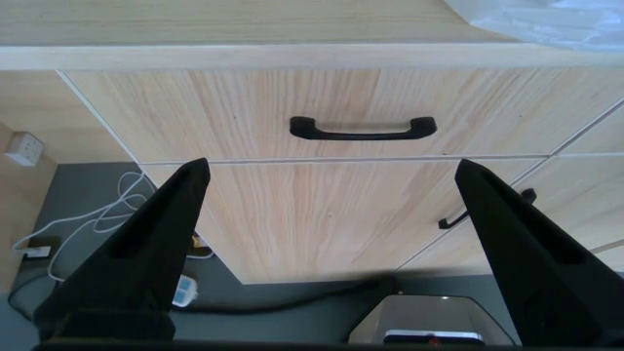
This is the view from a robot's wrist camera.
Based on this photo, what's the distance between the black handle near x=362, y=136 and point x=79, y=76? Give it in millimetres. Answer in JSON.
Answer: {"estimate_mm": 214}
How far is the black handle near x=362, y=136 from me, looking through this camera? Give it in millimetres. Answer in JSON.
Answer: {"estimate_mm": 278}
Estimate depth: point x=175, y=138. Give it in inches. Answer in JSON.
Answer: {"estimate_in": 11.5}
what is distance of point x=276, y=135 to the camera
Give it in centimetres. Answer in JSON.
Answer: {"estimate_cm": 29.5}
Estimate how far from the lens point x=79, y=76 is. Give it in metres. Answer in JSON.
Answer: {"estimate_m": 0.223}
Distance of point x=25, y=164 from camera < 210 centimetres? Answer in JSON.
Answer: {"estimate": true}
